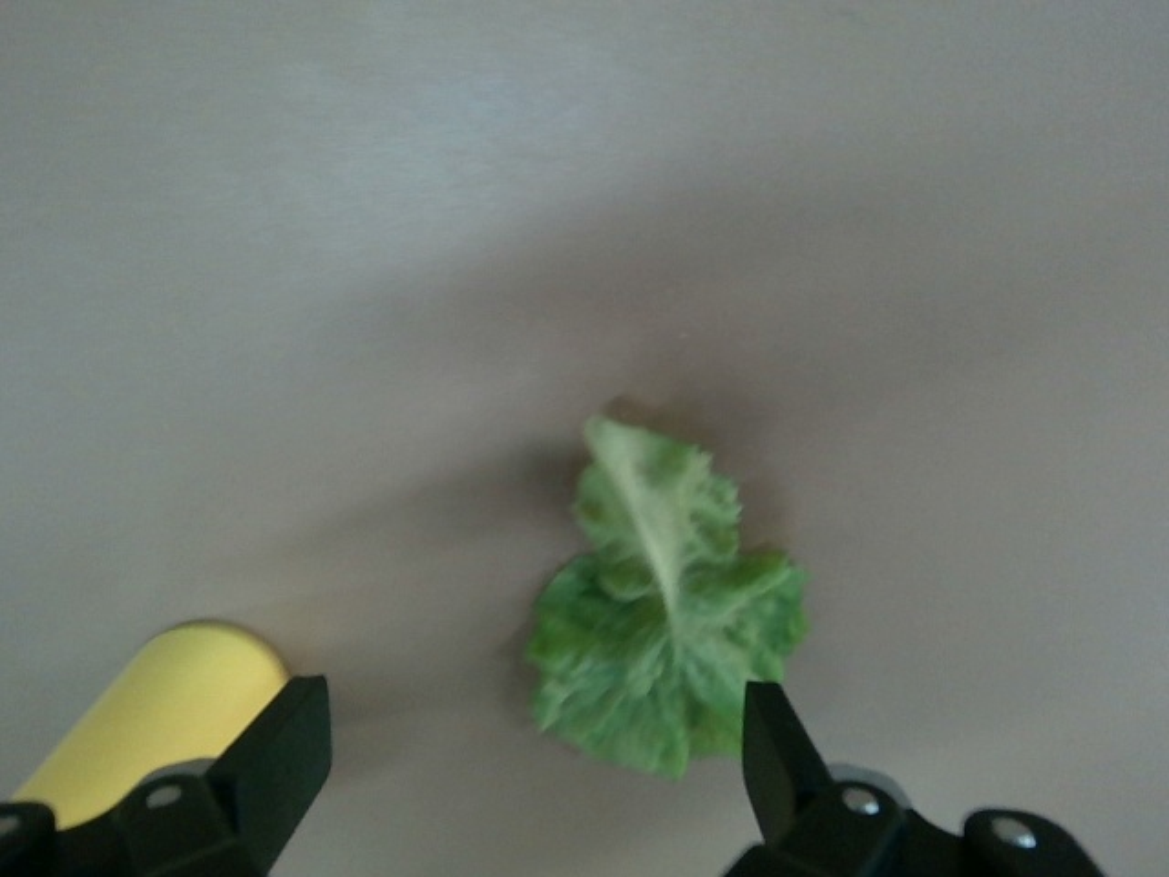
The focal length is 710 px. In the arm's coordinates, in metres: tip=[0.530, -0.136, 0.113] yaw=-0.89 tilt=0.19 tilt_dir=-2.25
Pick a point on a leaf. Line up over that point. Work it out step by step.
Leaf: at (663, 609)
Going straight down, the gripper lands at: (546, 506)
Offset right in the image ≈ 0.045 m
Offset up in the image ≈ -0.038 m
Image right, in the arm's axes = (cos(yaw), sin(yaw)) = (cos(-0.89), sin(-0.89)) = (0.629, -0.777)
Image up, in the arm's axes = (-sin(yaw), cos(yaw)) = (0.777, 0.629)
Move = offset right * image right + offset up * image up = 0.045 * (0.629, -0.777) + (-0.038) * (0.777, 0.629) = (-0.001, -0.059) m
Goal = tip + move = (0.530, -0.136) + (-0.001, -0.059) = (0.529, -0.195) m
Distance to move = sqrt((-0.001)^2 + (-0.059)^2) = 0.059 m
Lined up to begin with (within 0.02 m)? 0.059 >= 0.02, so no
